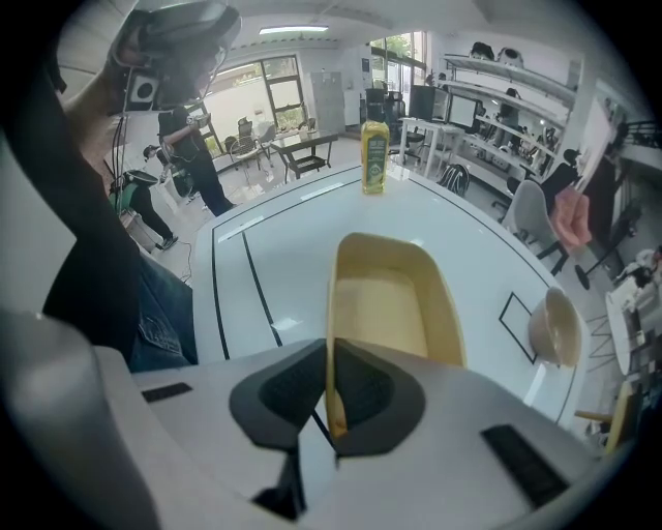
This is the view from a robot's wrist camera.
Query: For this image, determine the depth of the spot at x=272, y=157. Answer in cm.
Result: In this image, the depth of the spot at x=272, y=157 is roughly 320.8 centimetres.
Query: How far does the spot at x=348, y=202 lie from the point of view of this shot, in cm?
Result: From the viewpoint of this photo, the spot at x=348, y=202 is 32.3 centimetres away.
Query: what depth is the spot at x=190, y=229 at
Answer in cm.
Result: Measured from the camera, the spot at x=190, y=229 is 185.1 centimetres away.
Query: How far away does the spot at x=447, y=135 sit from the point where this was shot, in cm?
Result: Relative to the camera, the spot at x=447, y=135 sits at a depth of 153.9 centimetres.
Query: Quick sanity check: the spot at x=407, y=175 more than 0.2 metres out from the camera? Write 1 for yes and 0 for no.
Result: 1
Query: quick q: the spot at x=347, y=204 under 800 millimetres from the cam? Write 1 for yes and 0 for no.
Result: 1
